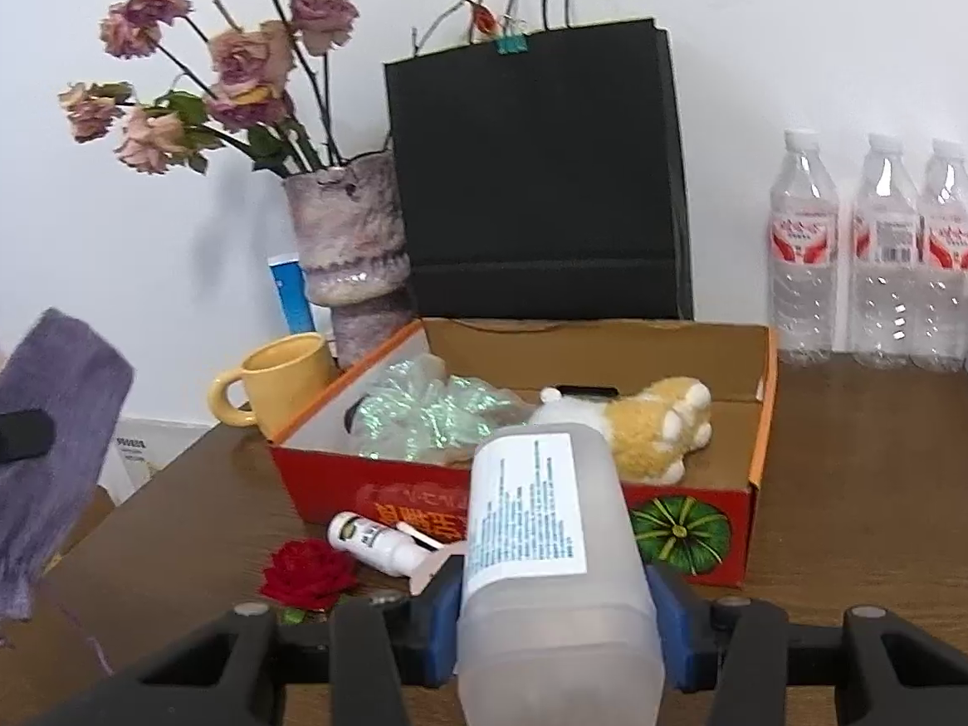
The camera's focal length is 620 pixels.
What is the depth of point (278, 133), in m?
0.52
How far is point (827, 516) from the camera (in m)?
0.38
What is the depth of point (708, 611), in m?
0.10
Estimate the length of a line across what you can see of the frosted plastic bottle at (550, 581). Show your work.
Real size ≈ 3.5 cm
Endpoints: (464, 583), (645, 580)
Size in pixels = √((645 - 464)² + (583 - 580)²) = 181 px
